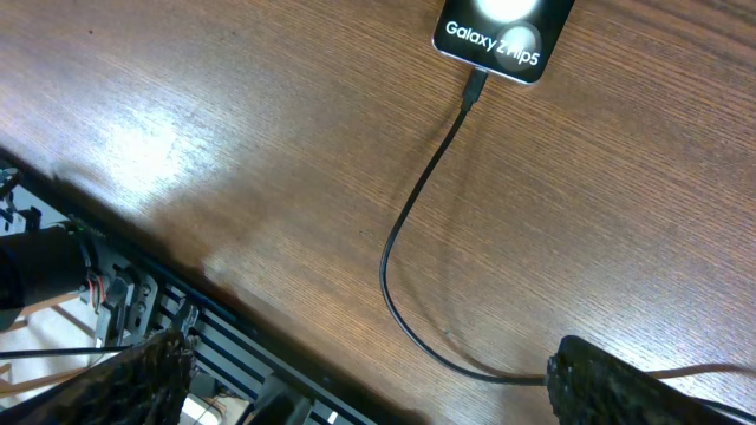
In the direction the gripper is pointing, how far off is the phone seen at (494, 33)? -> 189 mm
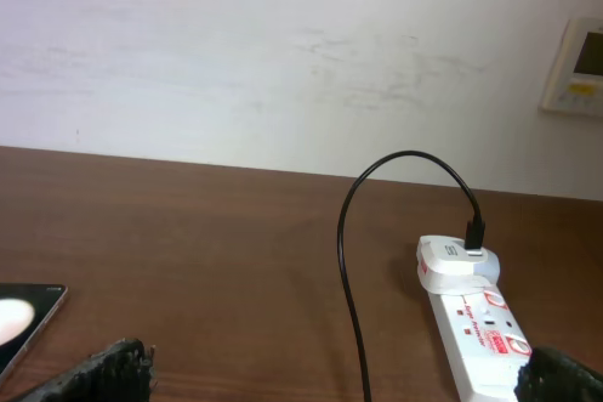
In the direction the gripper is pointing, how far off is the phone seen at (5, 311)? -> 175 mm
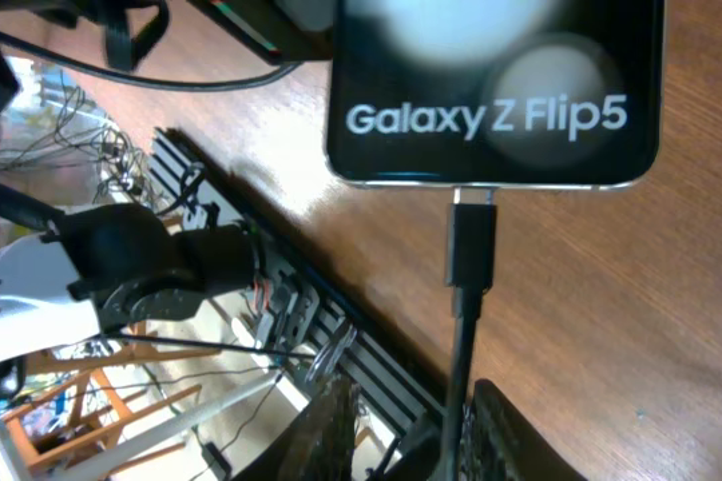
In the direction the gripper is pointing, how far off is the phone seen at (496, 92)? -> 23 mm
